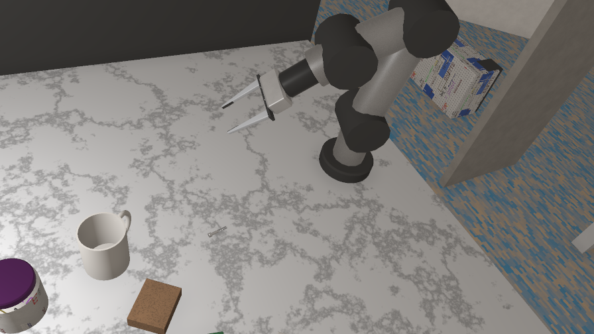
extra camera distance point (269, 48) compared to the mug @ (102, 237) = 23.2 inches
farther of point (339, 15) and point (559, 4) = Point (559, 4)
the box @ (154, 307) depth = 31.6 inches
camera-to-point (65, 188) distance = 38.0 inches
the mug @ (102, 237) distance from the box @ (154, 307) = 7.1 inches
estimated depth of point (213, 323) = 32.9 inches
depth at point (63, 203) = 37.0 inches
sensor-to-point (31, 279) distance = 28.5 inches
